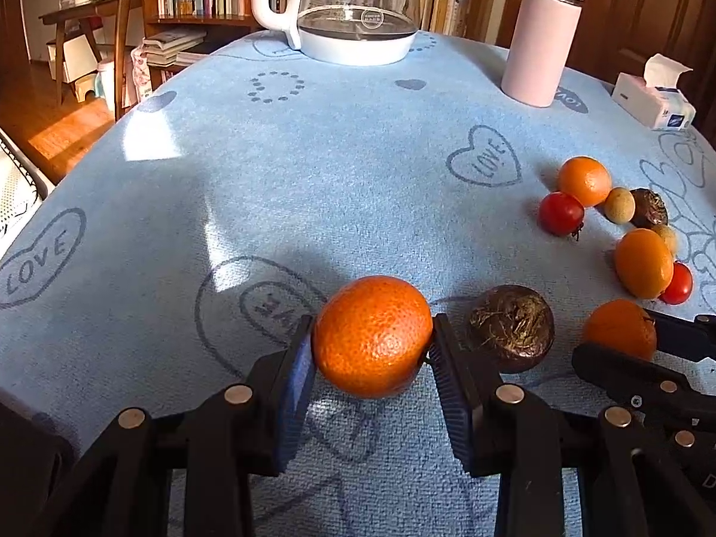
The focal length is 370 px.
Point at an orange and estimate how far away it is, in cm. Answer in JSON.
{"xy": [372, 330], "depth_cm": 9.9}
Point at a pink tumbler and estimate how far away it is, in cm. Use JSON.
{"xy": [548, 15], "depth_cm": 29.2}
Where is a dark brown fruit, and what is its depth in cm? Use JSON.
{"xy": [512, 322], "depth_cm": 14.1}
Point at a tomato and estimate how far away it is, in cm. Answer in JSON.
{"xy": [558, 211], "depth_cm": 20.6}
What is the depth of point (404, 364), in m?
0.101
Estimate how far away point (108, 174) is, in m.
0.197
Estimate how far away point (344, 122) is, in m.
0.273
